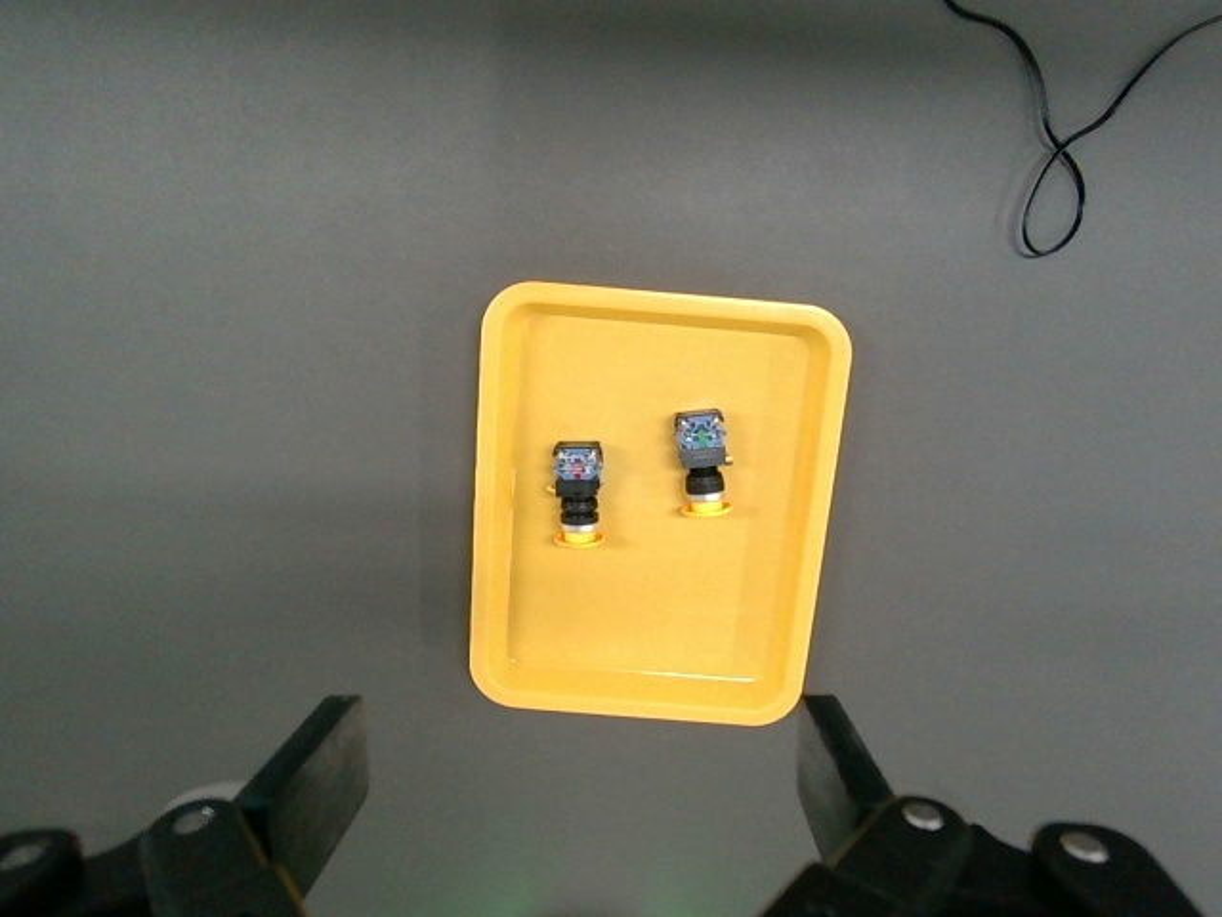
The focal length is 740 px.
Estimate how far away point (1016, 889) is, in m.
0.097
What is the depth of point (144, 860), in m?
0.099
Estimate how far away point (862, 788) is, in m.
0.114
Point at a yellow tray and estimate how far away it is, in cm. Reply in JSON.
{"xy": [680, 619], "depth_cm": 60.2}
